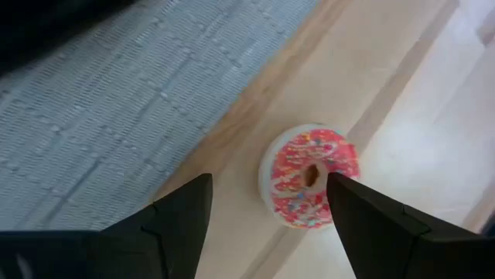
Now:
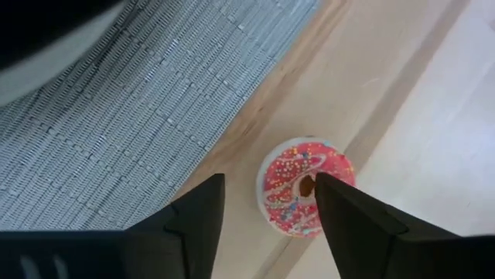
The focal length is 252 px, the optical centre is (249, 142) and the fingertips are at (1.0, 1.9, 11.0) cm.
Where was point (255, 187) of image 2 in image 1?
[258, 175]
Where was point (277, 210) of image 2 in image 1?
[284, 199]
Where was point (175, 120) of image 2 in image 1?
[169, 94]
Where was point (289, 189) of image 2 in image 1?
[299, 177]
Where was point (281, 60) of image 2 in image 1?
[290, 39]
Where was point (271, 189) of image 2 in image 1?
[279, 177]
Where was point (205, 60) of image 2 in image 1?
[208, 29]
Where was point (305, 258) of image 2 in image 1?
[300, 250]
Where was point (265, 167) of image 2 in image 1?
[273, 153]
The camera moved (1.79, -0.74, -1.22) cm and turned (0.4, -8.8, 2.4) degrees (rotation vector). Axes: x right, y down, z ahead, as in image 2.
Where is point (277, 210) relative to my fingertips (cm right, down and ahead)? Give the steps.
Same point in image 1: (284, 199)
Lens distortion: small
Corrected for the turn = (284, 199) rotated by (-0.4, 8.8, -2.4) degrees = (327, 200)
Shift in x = 327 − 277 = 50 px
Pixels from centre = 327 − 249 = 78 px
Depth = (focal length × move right − pixels from centre × move ahead) / shift = (252 × 1.79 − 78 × (-1.22)) / 50 = (451.08 − (-95.16)) / 50 = 546.24 / 50 = 10.9 cm
Right of the camera = (x − centre x) × depth / focal length = (277 − 249) × 10.9 / 252 = 1.2 cm
Down from the camera = (y − centre y) × depth / focal length = (210 − 142) × 10.9 / 252 = 2.9 cm
From the fingertips = (right, down, depth) − fingertips = (1.2, 2.9, 10.9) − (1.0, 1.9, 11.0) = (0.2, 1.0, -0.1) cm
Between the fingers? yes
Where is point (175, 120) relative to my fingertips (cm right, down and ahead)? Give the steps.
Same point in image 1: (169, 94)
Lens distortion: small
Corrected for the turn = (169, 94) rotated by (-0.4, 8.8, -2.4) degrees = (208, 100)
Shift in x = 208 − 175 = 33 px
Pixels from centre = 208 − 249 = -41 px
Depth = (focal length × move right − pixels from centre × move ahead) / shift = (252 × 1.79 − (-41) × (-1.22)) / 33 = (451.08 − 50.02) / 33 = 401.06 / 33 = 12.2 cm
Right of the camera = (x − centre x) × depth / focal length = (175 − 249) × 12.2 / 252 = -3.6 cm
Down from the camera = (y − centre y) × depth / focal length = (120 − 142) × 12.2 / 252 = -1.1 cm
From the fingertips = (right, down, depth) − fingertips = (-3.6, -1.1, 12.2) − (1.0, 1.9, 11.0) = (-4.6, -3.0, 1.2) cm
Between the fingers? no
